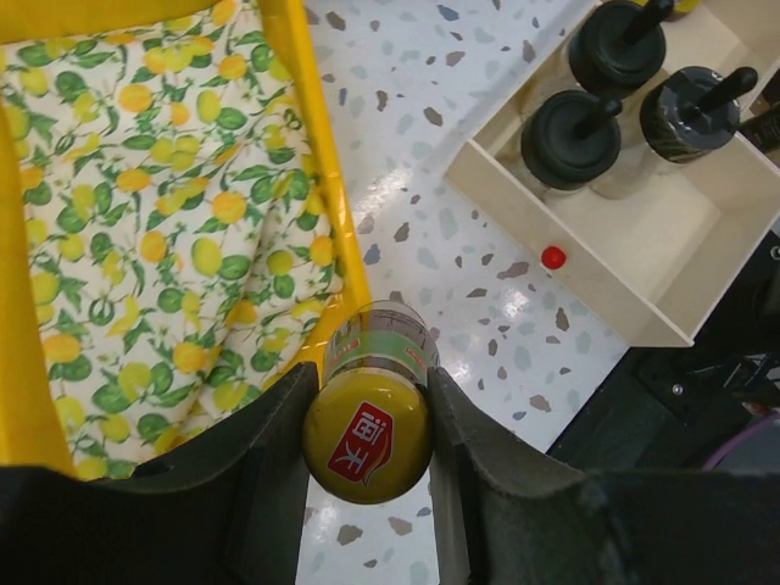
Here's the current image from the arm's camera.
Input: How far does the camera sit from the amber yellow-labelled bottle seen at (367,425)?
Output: Somewhere near 0.113 meters.
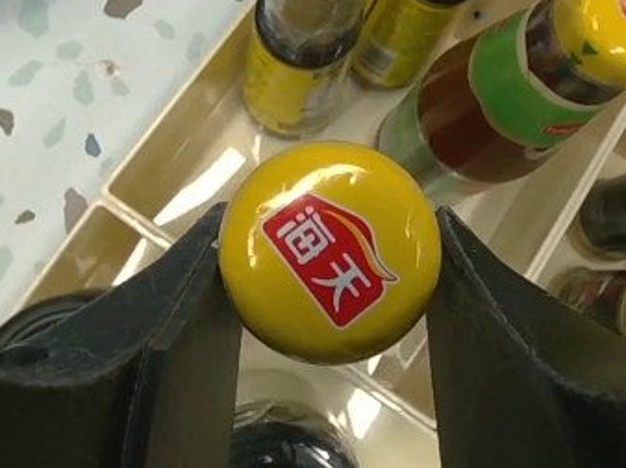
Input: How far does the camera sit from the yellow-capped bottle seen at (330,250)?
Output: Somewhere near 0.112 meters.
